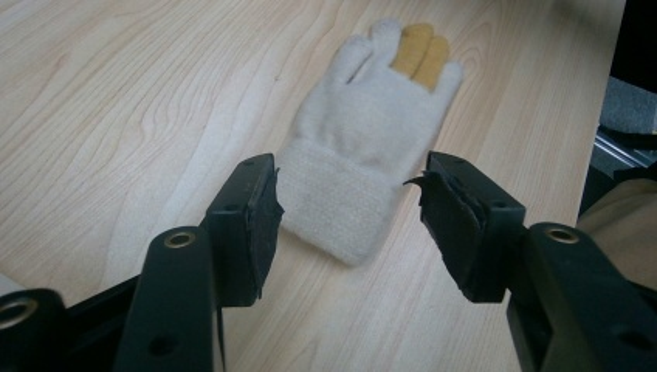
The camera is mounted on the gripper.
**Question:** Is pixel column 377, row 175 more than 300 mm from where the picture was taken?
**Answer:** no

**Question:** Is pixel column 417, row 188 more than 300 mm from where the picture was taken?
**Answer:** no

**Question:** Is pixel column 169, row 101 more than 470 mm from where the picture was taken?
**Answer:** no

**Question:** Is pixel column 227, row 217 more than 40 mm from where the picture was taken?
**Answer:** yes

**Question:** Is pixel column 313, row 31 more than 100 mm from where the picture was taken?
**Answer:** yes

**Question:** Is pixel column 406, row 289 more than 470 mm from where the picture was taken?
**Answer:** no

